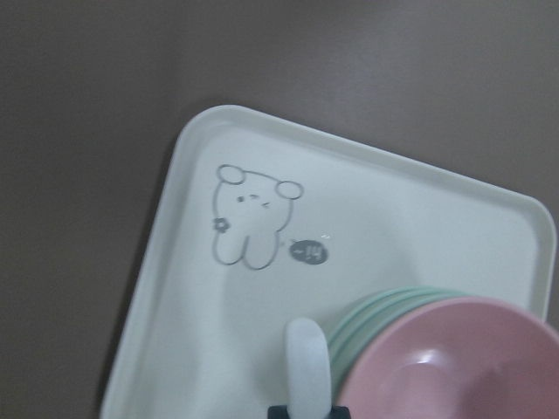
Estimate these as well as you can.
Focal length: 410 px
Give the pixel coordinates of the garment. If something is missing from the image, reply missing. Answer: missing
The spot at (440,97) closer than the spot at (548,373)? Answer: Nope
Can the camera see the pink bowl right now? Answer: Yep
